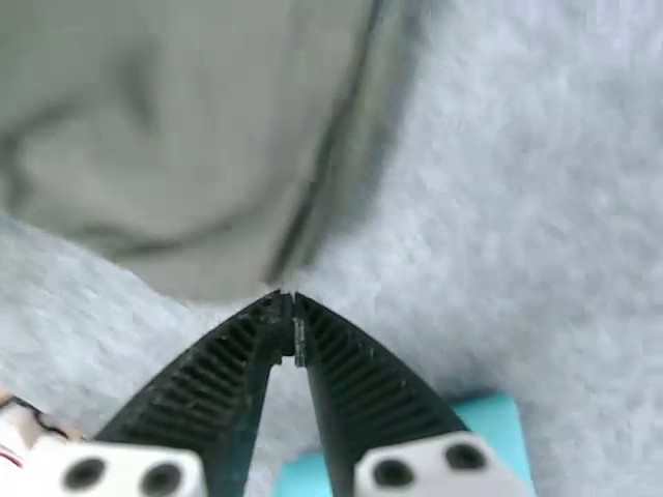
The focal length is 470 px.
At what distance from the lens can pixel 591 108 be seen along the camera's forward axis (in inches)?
6.61

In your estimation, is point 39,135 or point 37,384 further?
point 37,384

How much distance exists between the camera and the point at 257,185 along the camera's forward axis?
0.628 ft

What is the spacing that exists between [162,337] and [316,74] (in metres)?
0.143

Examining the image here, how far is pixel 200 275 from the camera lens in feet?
0.699

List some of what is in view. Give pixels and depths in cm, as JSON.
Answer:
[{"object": "olive shirt", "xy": [175, 136], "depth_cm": 17.9}]

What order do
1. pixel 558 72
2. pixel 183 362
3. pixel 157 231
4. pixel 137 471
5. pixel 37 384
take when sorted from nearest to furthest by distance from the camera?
pixel 137 471
pixel 183 362
pixel 558 72
pixel 157 231
pixel 37 384

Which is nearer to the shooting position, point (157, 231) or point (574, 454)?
point (157, 231)

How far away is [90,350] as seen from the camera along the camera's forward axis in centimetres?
23.1

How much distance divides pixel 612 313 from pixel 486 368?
0.061m

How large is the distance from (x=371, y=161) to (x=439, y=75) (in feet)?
0.129

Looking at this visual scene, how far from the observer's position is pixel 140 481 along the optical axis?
0.072 m

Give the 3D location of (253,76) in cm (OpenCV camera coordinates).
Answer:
(-2.6, -6.0, 17.0)

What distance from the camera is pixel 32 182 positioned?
186 millimetres

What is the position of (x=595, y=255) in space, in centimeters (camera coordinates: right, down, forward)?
(11.2, 0.5, 19.7)

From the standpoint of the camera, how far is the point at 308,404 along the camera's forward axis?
0.811 feet

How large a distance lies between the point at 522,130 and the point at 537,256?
0.056 meters

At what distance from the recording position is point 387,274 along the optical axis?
209mm
